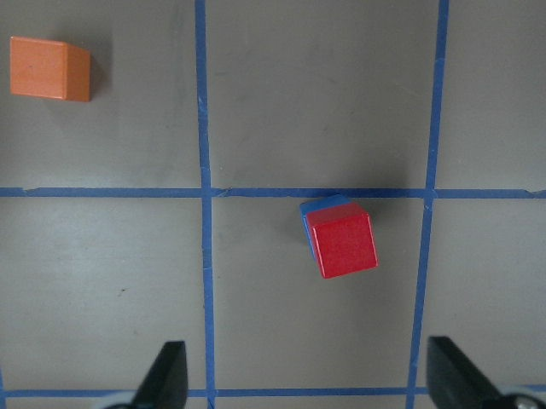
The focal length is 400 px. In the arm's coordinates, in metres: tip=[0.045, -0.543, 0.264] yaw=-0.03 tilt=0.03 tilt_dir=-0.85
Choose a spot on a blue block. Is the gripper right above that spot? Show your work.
Blue block: pixel (334, 200)
Spot straight below the gripper: (280, 224)
Offset right in the picture ≈ 0.054 m
Offset up in the picture ≈ 0.029 m
Picture right, in the arm's axes = (cos(yaw), sin(yaw)) = (cos(-0.03), sin(-0.03)) = (1.000, -0.030)
Picture up, in the arm's axes = (-sin(yaw), cos(yaw)) = (0.030, 1.000)
Move = offset right × picture right + offset up × picture up = 0.054 × (1.000, -0.030) + 0.029 × (0.030, 1.000) = (0.055, 0.027) m
Goal = tip + move = (0.045, -0.543) + (0.055, 0.027) = (0.100, -0.516) m
Length of the move = √(0.055² + 0.027²) = 0.061 m
Lined up (within 0.02 m)? 0.061 ≥ 0.02, so no
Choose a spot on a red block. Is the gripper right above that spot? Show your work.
Red block: pixel (342, 236)
Spot straight below the gripper: (280, 224)
Offset right in the picture ≈ 0.049 m
Offset up in the picture ≈ 0.007 m (measured in the arm's xy plane; from this camera angle, the point appears below the landing spot)
Picture right, in the arm's axes = (cos(yaw), sin(yaw)) = (cos(-0.03), sin(-0.03)) = (1.000, -0.030)
Picture up, in the arm's axes = (-sin(yaw), cos(yaw)) = (0.030, 1.000)
Move = offset right × picture right + offset up × picture up = 0.049 × (1.000, -0.030) + 0.007 × (0.030, 1.000) = (0.049, 0.006) m
Goal = tip + move = (0.045, -0.543) + (0.049, 0.006) = (0.094, -0.537) m
Length of the move = √(0.049² + 0.006²) = 0.049 m
Lined up (within 0.02 m)? 0.049 ≥ 0.02, so no
